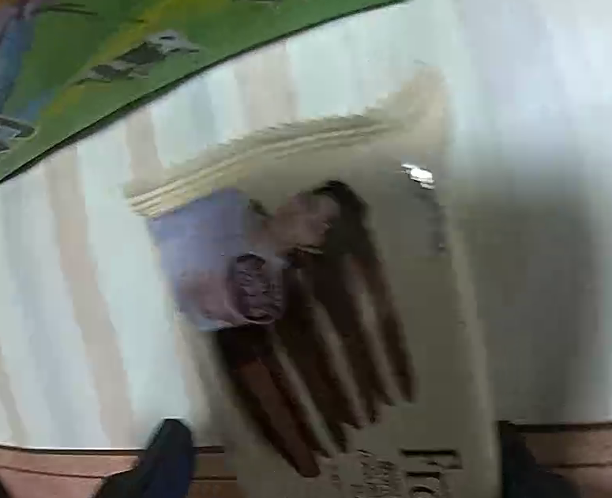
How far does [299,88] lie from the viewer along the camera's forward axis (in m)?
0.11

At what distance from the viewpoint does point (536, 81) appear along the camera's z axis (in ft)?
0.29

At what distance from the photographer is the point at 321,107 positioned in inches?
4.11

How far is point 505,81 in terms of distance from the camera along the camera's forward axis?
0.09 metres

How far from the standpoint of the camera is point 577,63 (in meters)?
0.08
